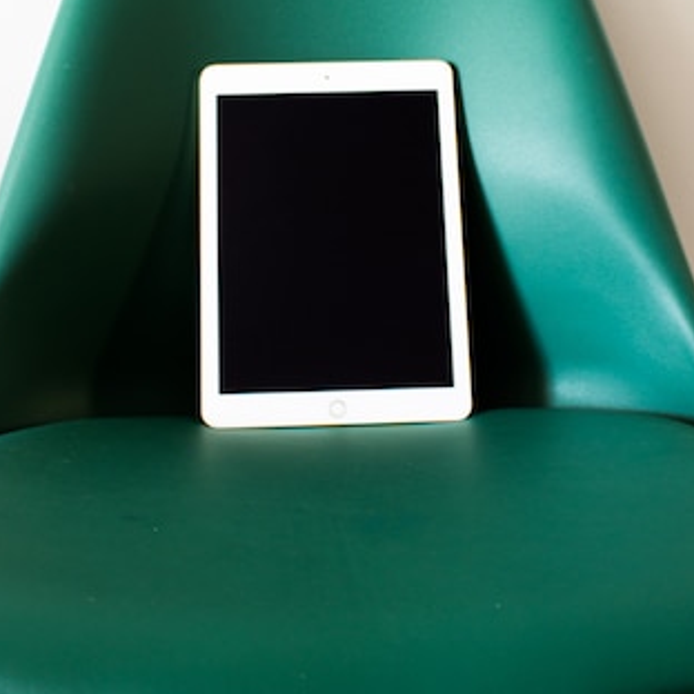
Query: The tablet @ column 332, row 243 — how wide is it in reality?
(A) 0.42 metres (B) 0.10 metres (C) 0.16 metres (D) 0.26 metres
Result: C
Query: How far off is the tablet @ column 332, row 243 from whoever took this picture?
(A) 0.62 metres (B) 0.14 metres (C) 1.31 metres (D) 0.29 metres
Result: C
